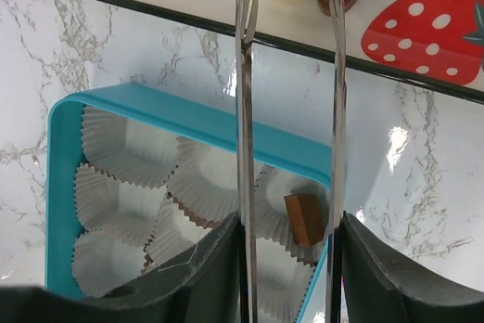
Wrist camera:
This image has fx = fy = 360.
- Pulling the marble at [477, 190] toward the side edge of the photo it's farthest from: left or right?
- left
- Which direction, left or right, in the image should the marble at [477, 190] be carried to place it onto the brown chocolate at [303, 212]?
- left
